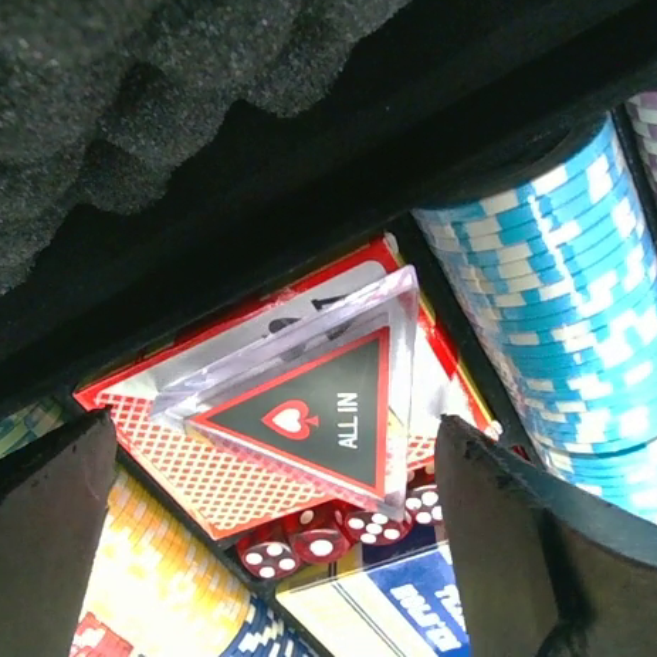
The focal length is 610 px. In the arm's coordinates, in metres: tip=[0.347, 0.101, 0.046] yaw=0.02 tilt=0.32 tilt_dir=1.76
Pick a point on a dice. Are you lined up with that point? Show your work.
Dice: pixel (321, 542)
Spot straight below the gripper: (274, 421)
Gap right in the picture ≈ 0.012 m
Gap up in the picture ≈ -0.053 m
Picture right, in the arm's axes = (cos(yaw), sin(yaw)) = (cos(0.02), sin(0.02)) = (1.000, 0.020)
Picture up, in the arm's axes = (-sin(yaw), cos(yaw)) = (-0.020, 1.000)
Move = gap right · picture right + gap up · picture up = 0.012 · (1.000, 0.020) + (-0.053) · (-0.020, 1.000) = (0.013, -0.053) m
Goal = tip + move = (0.347, 0.101) + (0.013, -0.053) = (0.360, 0.048) m
Distance to move = √(0.013² + (-0.053)²) = 0.055 m
Lined up (within 0.02 m)? 0.055 ≥ 0.02, so no
